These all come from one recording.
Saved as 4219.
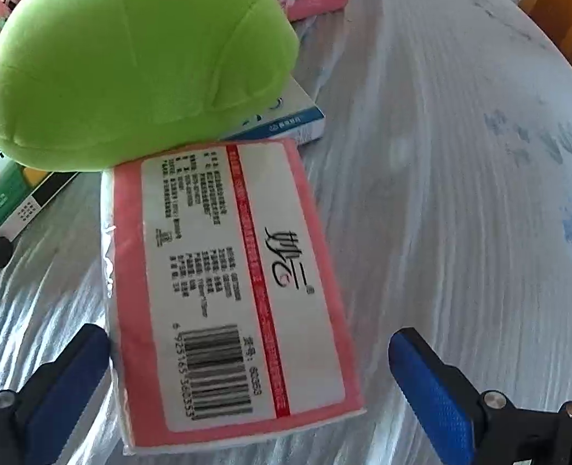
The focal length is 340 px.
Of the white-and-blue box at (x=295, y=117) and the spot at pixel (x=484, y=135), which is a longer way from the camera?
The spot at pixel (x=484, y=135).

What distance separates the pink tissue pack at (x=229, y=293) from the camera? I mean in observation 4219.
11.0 centimeters.

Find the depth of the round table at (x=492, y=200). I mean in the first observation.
20.2 centimeters.

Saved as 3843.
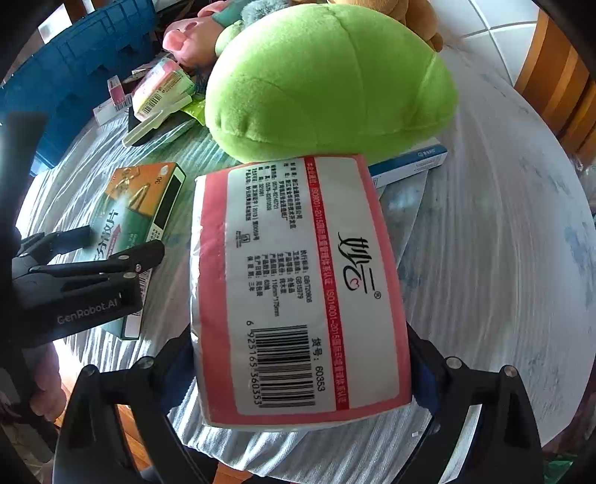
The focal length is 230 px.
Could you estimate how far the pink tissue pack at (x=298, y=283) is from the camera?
8.1 centimeters.

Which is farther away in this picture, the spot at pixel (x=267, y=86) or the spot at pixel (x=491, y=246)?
The spot at pixel (x=491, y=246).

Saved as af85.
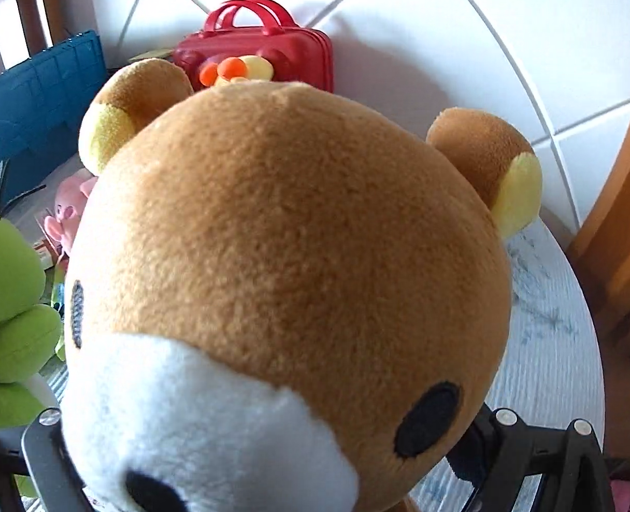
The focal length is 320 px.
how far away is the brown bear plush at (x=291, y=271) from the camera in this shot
4.7 centimeters.

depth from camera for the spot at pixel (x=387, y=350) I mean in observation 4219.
15.7 centimeters.

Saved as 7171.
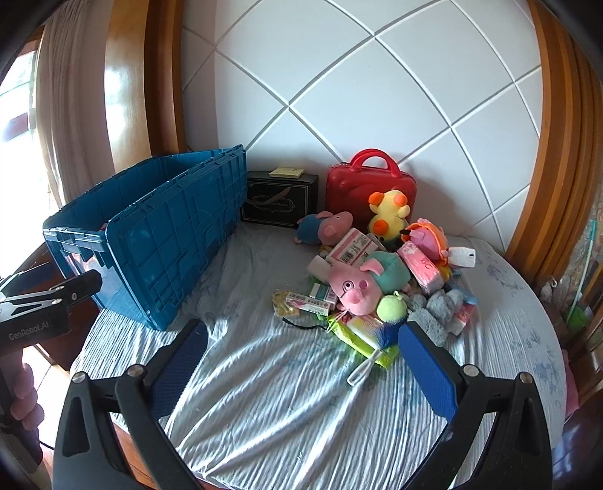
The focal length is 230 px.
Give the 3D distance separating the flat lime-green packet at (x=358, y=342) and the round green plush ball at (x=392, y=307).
9.7 centimeters.

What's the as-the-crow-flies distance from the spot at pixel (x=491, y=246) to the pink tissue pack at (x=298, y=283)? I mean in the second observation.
16.5 centimeters.

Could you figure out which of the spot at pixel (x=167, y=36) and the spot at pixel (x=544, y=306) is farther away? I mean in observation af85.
The spot at pixel (x=167, y=36).

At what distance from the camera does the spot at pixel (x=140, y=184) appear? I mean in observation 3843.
15.2 centimeters.

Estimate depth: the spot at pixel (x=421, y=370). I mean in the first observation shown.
8.9 centimeters.

